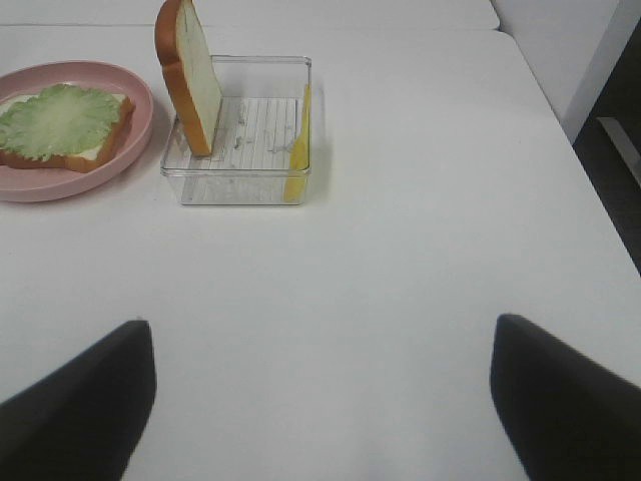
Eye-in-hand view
Query: Quick one: the surface at (151, 236) nearer the lens than the surface at (13, 420)? Answer yes or no.
Result: no
Query: Quick one: the surface at (377, 399) nearer the lens than the surface at (154, 260)? Answer yes or no.
Result: yes
Query: Estimate the camera's range to the surface at (477, 291). Give it in cm.
Result: 40.9
Query: distance from camera to the surface at (182, 57) in cm?
Result: 43.7
